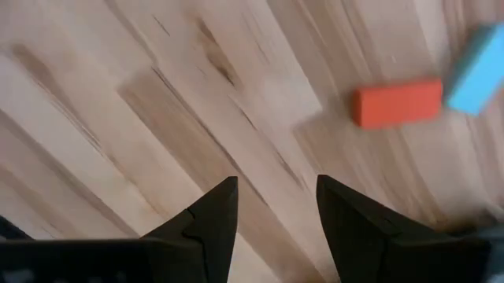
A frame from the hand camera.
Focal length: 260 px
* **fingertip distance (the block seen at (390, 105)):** 13.2 centimetres
